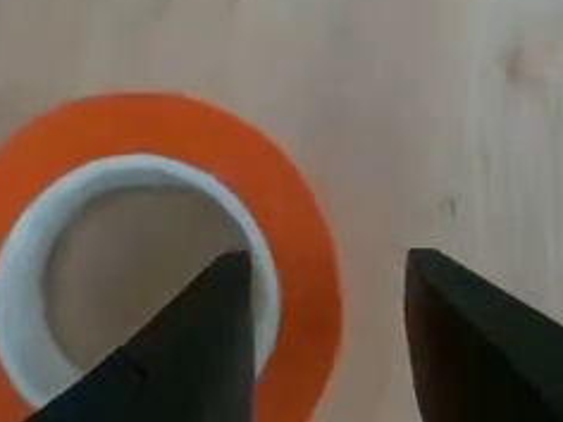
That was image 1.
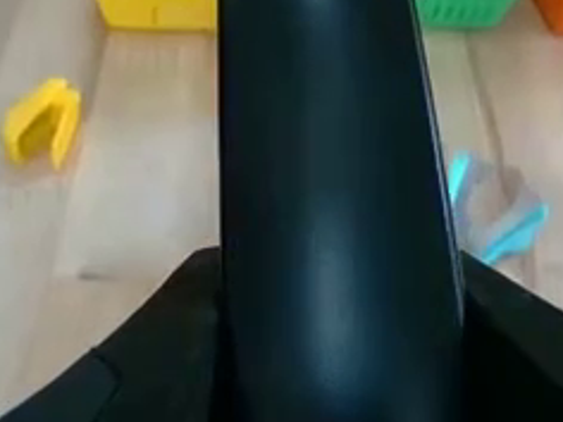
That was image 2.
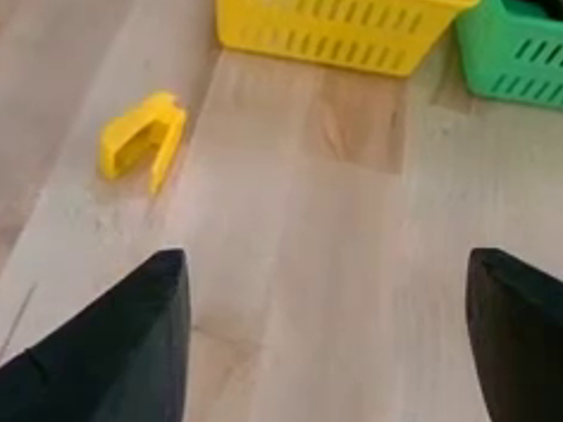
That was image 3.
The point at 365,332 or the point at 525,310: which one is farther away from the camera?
The point at 365,332.
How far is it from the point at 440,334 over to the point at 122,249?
Roughly 0.114m.
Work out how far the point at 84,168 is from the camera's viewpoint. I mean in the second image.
Roughly 0.322m.
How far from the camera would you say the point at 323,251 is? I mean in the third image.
Roughly 0.288m.
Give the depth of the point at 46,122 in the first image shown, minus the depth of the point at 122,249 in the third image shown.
-0.151m.
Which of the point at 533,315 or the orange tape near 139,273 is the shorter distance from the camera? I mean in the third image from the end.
The point at 533,315.
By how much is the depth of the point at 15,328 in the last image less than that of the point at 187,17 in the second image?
0.121m.
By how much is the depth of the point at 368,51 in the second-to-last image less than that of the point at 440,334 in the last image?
0.178m.
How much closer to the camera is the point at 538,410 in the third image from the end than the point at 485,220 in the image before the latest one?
0.264m.
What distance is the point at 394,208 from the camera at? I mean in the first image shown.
Roughly 0.140m.
